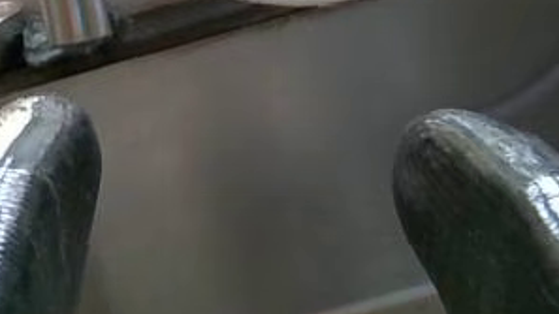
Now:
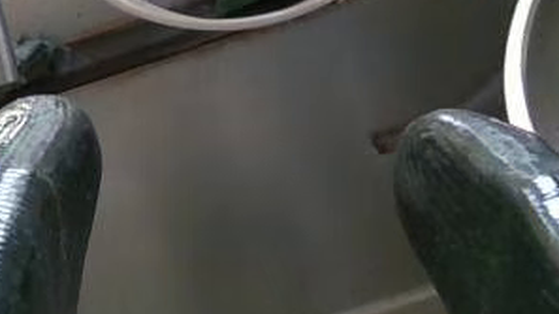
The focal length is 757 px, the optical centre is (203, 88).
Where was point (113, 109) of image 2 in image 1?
[170, 82]
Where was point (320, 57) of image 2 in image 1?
[384, 38]
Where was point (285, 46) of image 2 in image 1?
[349, 25]
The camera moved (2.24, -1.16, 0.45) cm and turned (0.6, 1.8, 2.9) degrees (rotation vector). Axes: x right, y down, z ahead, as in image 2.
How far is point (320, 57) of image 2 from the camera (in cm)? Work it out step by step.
Same point in image 1: (384, 38)
Lens distortion: small
Corrected for the turn = (384, 38) rotated by (-0.6, -1.8, -2.9) degrees = (356, 38)
Disparity in x = 356 - 320 = 36 px
Pixels from centre = 356 - 203 = 153 px
Depth = (focal length × move right - pixels from centre × move ahead) / disparity = (757 × 2.24 - 153 × 0.45) / 36 = (1695.68 - 68.85) / 36 = 1626.83 / 36 = 45.2 cm
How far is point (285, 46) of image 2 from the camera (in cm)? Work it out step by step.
Same point in image 1: (349, 25)
Lens distortion: small
Corrected for the turn = (349, 25) rotated by (-0.6, -1.8, -2.9) degrees = (321, 27)
Disparity in x = 321 - 285 = 36 px
Pixels from centre = 321 - 203 = 118 px
Depth = (focal length × move right - pixels from centre × move ahead) / disparity = (757 × 2.24 - 118 × 0.45) / 36 = (1695.68 - 53.1) / 36 = 1642.58 / 36 = 45.6 cm
